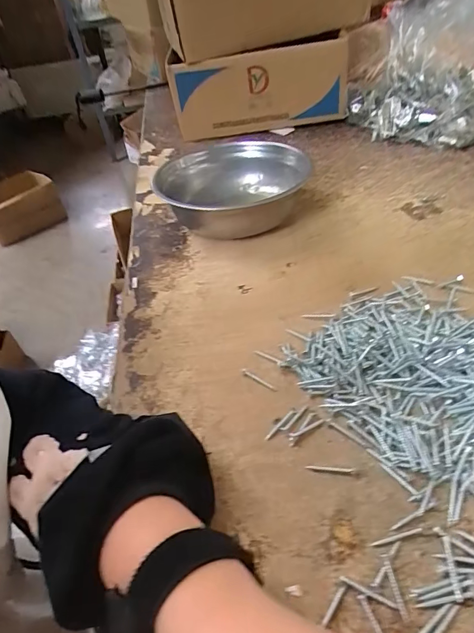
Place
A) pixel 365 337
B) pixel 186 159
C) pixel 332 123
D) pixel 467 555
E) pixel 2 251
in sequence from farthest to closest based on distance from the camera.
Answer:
pixel 2 251 > pixel 332 123 > pixel 186 159 > pixel 365 337 > pixel 467 555

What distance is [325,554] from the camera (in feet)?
0.84

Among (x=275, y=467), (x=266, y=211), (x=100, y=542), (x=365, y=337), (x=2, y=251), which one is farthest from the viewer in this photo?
(x=2, y=251)

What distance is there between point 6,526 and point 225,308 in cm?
26.0

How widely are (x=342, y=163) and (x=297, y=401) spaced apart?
470 millimetres

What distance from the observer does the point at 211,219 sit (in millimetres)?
491

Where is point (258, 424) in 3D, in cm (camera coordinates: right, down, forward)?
(1.7, 8.5, 32.8)

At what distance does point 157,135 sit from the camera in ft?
2.69

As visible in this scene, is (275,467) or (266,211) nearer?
(275,467)

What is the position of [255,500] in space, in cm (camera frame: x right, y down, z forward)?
(1.3, 12.6, 28.5)

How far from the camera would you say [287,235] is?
0.52 meters

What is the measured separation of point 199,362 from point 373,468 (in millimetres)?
170

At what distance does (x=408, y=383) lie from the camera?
332 mm

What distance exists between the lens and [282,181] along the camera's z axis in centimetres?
59.8

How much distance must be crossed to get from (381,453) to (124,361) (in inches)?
9.31

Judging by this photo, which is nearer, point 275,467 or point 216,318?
point 275,467

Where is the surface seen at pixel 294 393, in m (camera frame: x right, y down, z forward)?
(0.048, 0.064, 0.345)

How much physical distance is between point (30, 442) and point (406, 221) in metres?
0.48

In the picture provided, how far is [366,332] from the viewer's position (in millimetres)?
372

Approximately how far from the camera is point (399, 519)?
0.876 feet

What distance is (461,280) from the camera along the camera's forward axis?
42.4cm

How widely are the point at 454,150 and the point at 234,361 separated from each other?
0.53 meters

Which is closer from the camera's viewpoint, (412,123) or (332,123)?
(412,123)
